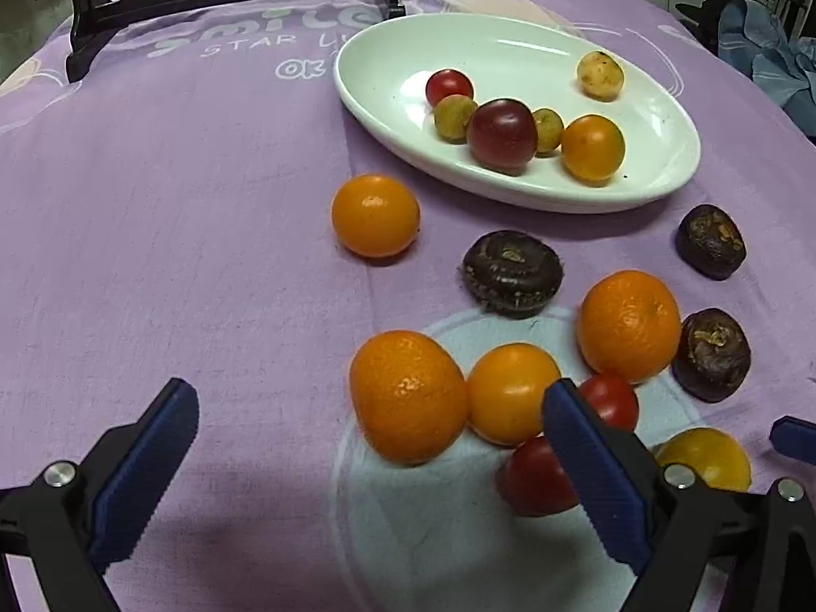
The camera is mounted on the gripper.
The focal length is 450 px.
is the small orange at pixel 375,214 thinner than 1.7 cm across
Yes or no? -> No
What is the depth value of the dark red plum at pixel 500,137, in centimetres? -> 22.1 cm
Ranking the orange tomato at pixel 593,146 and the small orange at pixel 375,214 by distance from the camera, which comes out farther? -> The orange tomato
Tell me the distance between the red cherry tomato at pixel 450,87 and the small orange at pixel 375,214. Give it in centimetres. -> 12.4 cm
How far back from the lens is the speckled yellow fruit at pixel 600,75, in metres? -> 0.292 m
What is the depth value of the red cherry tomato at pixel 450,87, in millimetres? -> 262 mm
